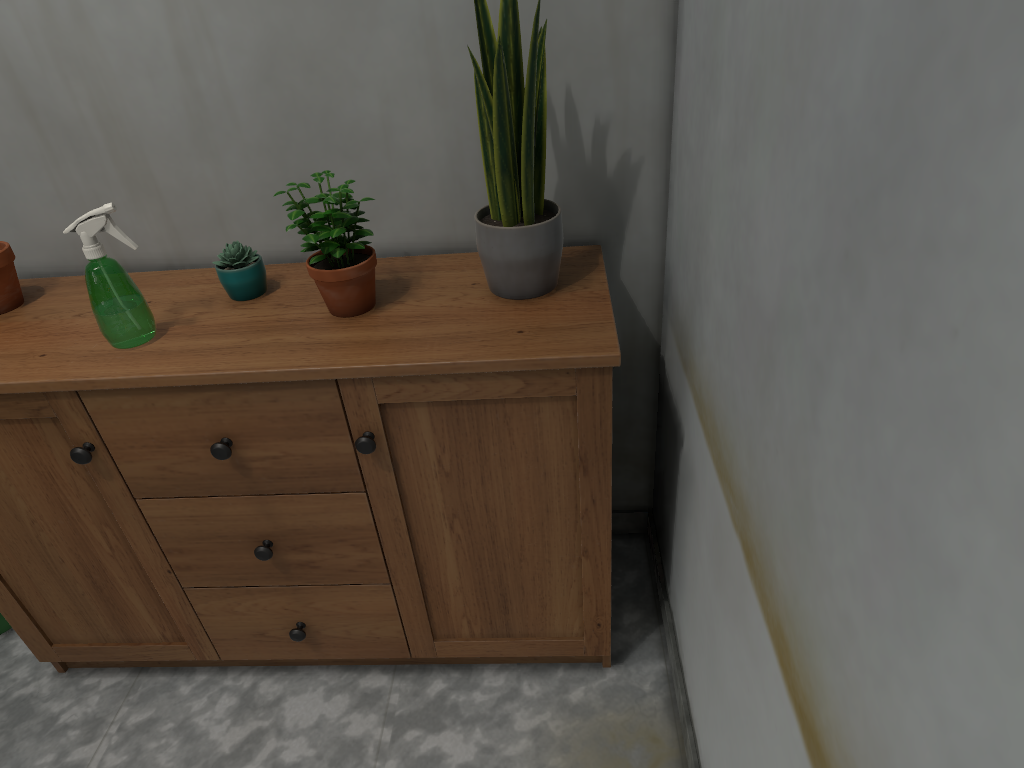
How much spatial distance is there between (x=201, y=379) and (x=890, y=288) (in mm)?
937

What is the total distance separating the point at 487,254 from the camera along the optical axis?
1098mm

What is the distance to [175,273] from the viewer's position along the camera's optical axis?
136.6 centimetres

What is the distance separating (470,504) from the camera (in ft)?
3.852

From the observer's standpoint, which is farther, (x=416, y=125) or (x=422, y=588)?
(x=422, y=588)

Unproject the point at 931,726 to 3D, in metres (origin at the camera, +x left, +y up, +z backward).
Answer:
(-0.257, -0.209, -0.405)

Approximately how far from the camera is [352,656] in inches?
56.26

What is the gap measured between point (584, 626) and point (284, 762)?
0.662 meters

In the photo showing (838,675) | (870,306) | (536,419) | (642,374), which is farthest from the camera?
(642,374)

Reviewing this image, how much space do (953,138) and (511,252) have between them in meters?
0.758

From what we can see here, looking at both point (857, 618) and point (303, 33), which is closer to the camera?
point (857, 618)

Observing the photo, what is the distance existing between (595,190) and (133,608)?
1.271m

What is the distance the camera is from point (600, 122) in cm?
119.9

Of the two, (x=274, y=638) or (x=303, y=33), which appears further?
(x=274, y=638)

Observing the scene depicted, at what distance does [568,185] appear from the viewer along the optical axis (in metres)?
1.265

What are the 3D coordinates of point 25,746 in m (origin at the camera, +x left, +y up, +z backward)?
(1.031, -0.768, -1.404)

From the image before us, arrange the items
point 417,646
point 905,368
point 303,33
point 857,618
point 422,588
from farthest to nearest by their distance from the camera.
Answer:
point 417,646
point 422,588
point 303,33
point 857,618
point 905,368

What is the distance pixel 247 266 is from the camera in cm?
119.0

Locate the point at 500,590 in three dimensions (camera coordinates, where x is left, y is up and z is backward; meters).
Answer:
(0.023, -0.405, -1.300)

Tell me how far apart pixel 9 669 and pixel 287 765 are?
2.563 ft

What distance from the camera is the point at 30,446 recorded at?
3.742 ft

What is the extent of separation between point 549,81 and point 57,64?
87.8cm

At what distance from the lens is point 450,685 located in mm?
1442
